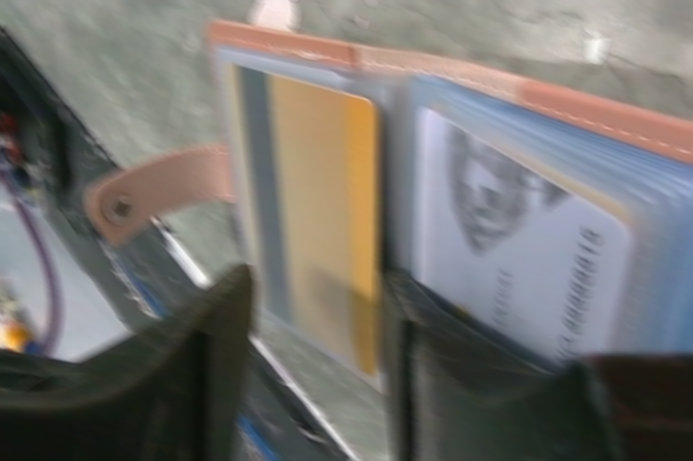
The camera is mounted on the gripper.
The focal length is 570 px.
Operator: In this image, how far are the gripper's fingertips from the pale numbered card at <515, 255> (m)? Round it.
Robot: About 0.06 metres.
